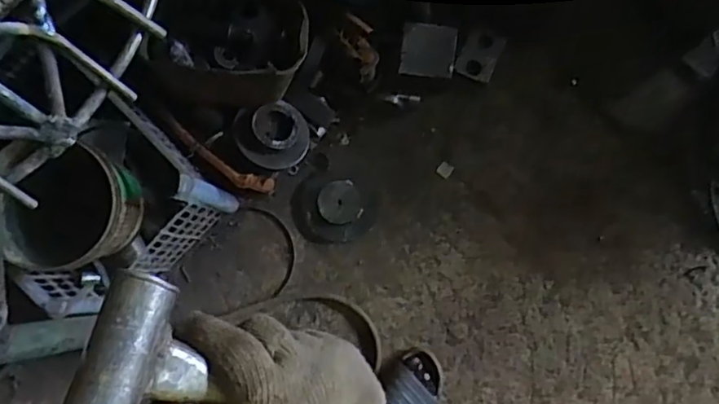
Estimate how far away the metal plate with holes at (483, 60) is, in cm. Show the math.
Opposite edges: (490, 32), (469, 78)
Real size ≈ 9.7 cm
Size in the image = √((490 − 469)² + (78 − 32)²) = 51 px
Focal length ≈ 600 px
Depth = focal length × real size ÷ size in the image = 600 × 9.7 ÷ 51 = 114.1 cm
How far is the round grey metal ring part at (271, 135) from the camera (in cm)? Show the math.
Opposite edges: (232, 135), (310, 135)
Real size ≈ 14.0 cm
Size in the image = 310 − 232 = 78 px
Depth = focal length × real size ÷ size in the image = 600 × 14.0 ÷ 78 = 107.7 cm
